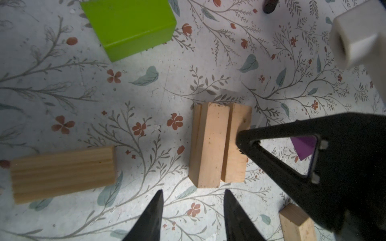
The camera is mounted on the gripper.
[request] How much should the hand move in the plane at right angles to the fingers to point right at the grooved pale block at (62, 173) (metres)? Round it.
[reply] 0.10 left / 0.01 up
[request] Where along the depth axis is the grooved pale block at (62, 173), counting from the camera (metres)? Round it. Leave out the unit.
[reply] 0.10
